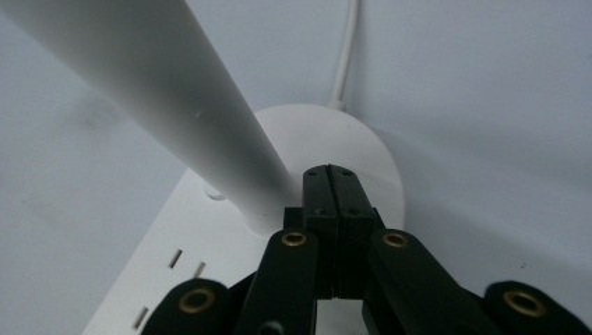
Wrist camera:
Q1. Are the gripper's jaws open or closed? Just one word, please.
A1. Closed

Q2. Would you say the stem at pixel x=173, y=90 lies more than 9 centimeters from where the camera is?
A2. No

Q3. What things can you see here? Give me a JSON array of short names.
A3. ["black gripper", "white post", "round white base", "white cord", "white piece with slots", "pale surface"]

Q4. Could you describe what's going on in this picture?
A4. A black gripper reaches in from the bottom of the view, over a white object with a round base and a thick white post rising from it. A white cord runs off from the back of the base, and a flat white piece with small dark slots sits beside it. Everything rests on a plain pale surface.

